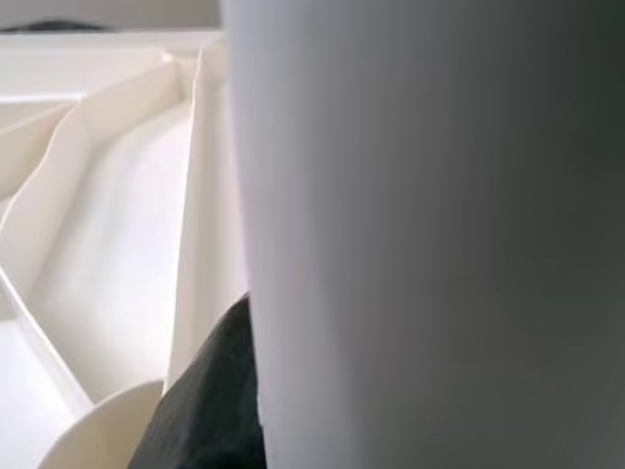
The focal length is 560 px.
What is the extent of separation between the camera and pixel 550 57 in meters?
0.040

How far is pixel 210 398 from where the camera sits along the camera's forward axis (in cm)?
6.6

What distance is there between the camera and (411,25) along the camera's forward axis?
42 millimetres

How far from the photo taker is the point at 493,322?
0.049 m

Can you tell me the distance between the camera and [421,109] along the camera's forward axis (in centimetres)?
4.4

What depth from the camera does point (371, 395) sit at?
2.16 inches

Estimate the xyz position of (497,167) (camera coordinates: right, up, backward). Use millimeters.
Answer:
(15, 5, -43)

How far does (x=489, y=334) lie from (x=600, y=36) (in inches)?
1.04

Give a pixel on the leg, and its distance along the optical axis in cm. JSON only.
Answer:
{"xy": [500, 237], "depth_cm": 4.6}

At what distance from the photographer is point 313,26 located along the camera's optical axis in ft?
0.146

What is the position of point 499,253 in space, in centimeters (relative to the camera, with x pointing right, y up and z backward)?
(1.6, -0.2, -4.6)

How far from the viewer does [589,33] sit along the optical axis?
0.039 metres

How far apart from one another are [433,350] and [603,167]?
0.072ft

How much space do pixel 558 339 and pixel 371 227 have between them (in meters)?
0.020
